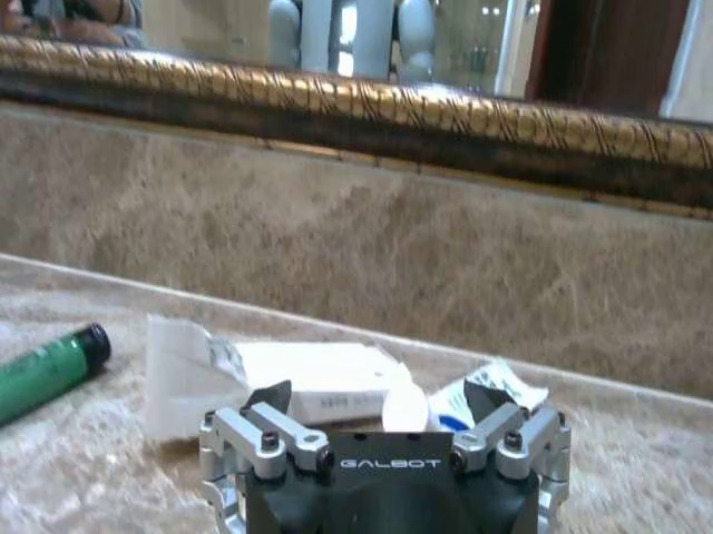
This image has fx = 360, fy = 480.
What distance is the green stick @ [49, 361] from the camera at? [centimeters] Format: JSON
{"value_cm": 23.9}
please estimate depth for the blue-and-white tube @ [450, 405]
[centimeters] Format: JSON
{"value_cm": 27.5}
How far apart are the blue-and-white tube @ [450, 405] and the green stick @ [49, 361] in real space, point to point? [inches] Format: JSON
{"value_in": 11.0}
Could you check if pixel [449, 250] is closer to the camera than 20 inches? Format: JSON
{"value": true}
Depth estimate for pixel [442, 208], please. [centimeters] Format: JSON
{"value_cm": 32.9}
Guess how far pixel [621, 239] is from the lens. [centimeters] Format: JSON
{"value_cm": 31.0}
